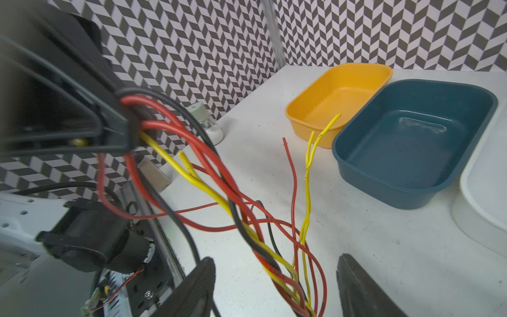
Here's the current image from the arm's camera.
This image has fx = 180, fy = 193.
Please give distance of the white tray located at (472,203) from the dark blue plastic tub located at (404,147). Reply in plain English.
=> From the white tray located at (472,203) to the dark blue plastic tub located at (404,147) it is 15.4 centimetres.
Whats the length of the dark blue plastic tub located at (404,147)
Reply in plain English.
=> The object referred to as the dark blue plastic tub located at (404,147) is roughly 23.8 centimetres long.
Which object has the greater depth, the dark blue plastic tub located at (404,147) or the yellow tray located at (342,90)? Reply in plain English.
=> Out of the dark blue plastic tub located at (404,147) and the yellow tray located at (342,90), the one further from the camera is the yellow tray.
